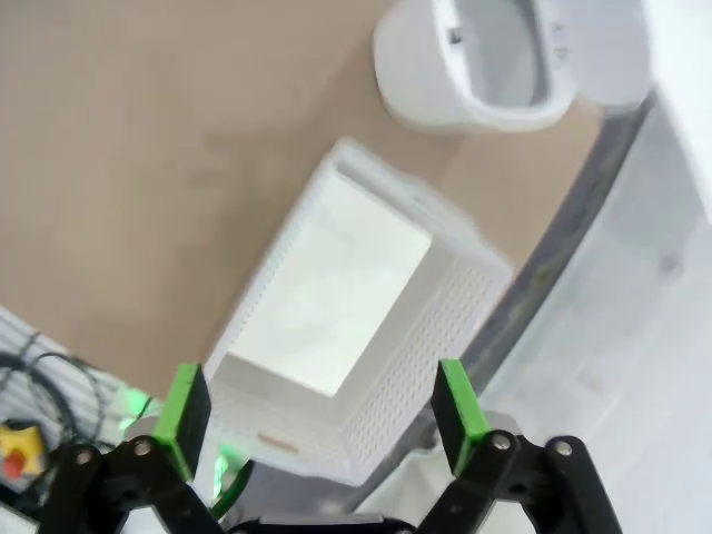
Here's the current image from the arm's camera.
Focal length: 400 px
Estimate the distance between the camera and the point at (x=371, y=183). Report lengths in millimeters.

About 381 millimeters.

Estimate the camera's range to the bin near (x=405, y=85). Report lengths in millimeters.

About 314 millimeters.

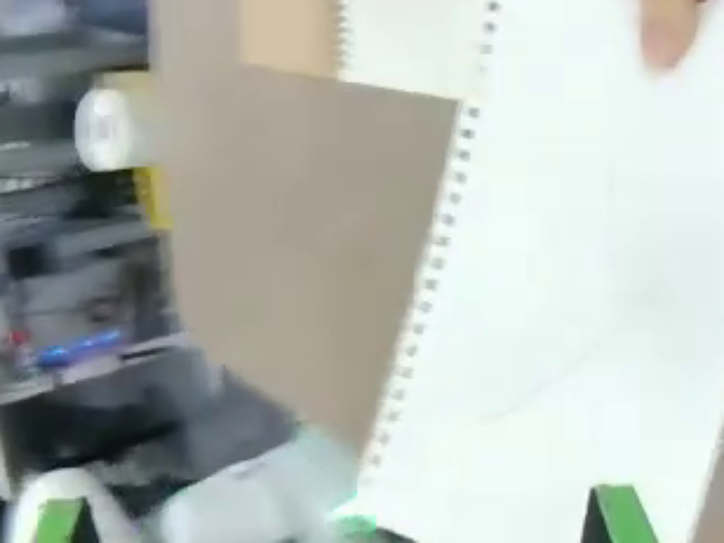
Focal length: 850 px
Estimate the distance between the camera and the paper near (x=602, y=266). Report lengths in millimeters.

About 275 millimeters.

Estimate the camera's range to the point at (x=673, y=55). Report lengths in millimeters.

About 272 millimeters.

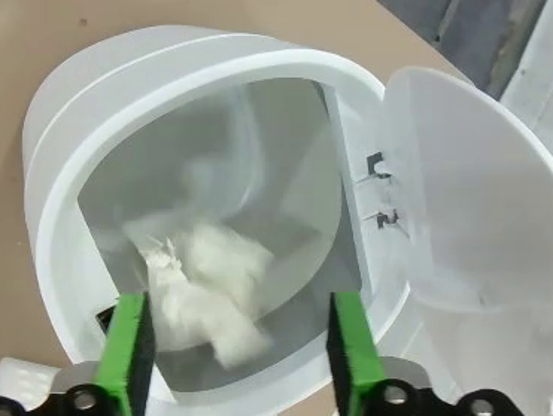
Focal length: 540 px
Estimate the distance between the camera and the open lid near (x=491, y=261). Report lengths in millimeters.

About 128 millimeters.

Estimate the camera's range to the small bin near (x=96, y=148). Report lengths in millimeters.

About 135 millimeters.

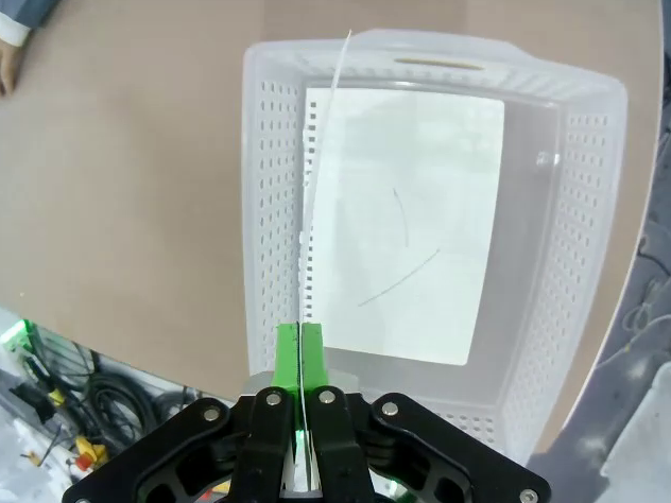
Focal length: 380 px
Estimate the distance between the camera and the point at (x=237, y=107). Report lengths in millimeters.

About 279 millimeters.

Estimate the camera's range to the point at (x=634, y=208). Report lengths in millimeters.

About 229 millimeters.

